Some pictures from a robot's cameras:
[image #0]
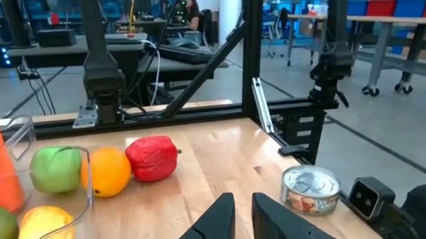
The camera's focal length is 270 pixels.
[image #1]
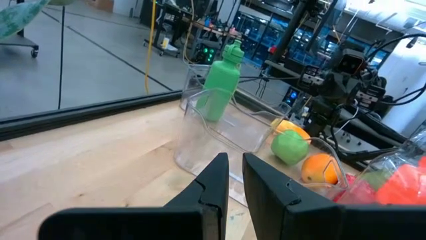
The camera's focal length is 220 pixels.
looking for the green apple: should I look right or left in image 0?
left
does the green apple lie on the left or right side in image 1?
right
